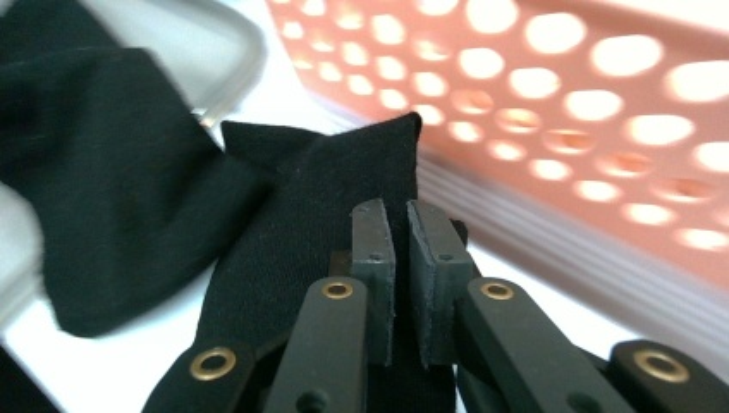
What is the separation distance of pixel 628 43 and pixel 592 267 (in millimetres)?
78

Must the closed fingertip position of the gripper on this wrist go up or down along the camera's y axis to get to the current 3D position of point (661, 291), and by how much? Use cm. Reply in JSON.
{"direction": "down", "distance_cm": 1.9}

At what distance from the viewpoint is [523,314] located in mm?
63

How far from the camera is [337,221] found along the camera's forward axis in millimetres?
112

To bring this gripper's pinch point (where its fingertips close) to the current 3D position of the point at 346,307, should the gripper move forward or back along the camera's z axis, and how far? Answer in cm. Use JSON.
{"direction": "back", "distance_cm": 4.6}

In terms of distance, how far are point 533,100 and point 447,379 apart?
75mm

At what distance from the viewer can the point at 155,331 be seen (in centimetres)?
12.7

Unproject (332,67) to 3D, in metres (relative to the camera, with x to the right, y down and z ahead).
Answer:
(-0.012, -0.054, 0.144)

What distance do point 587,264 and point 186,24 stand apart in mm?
223

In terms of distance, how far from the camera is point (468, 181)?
0.478 ft

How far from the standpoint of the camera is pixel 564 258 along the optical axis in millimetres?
129

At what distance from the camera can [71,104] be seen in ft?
0.510

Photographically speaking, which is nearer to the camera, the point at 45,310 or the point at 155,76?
the point at 45,310

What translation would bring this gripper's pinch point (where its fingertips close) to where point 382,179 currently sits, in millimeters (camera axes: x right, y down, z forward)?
(-3, -17, 3)

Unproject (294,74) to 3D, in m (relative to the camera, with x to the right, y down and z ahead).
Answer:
(-0.030, -0.059, 0.166)

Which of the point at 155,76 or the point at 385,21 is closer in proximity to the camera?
the point at 385,21

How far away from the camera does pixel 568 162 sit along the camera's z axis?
0.112 metres

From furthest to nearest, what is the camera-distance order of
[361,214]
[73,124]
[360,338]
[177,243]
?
[73,124] > [177,243] > [361,214] > [360,338]

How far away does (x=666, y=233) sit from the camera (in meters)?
0.111

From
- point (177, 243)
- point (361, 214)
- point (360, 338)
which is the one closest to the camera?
point (360, 338)

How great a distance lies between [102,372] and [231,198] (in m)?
0.073

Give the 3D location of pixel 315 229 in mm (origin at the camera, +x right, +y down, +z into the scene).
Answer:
(-14, 7, 112)

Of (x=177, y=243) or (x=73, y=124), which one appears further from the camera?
(x=73, y=124)

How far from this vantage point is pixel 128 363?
125 millimetres

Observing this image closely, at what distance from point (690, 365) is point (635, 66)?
5.8 cm

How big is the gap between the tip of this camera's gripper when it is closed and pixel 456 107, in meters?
0.047
